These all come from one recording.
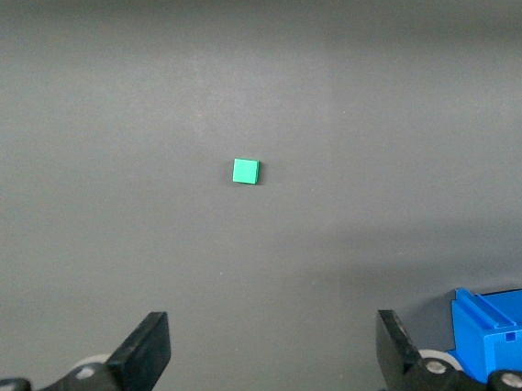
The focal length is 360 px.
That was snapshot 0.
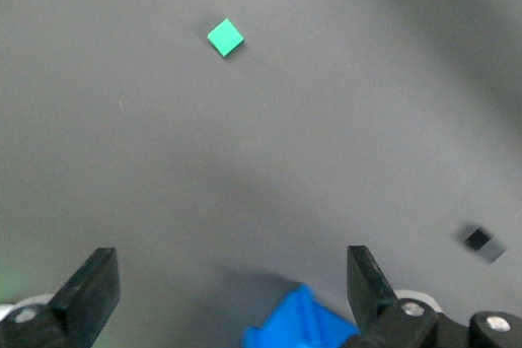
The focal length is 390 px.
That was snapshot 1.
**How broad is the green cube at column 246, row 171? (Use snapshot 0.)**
4.2 centimetres

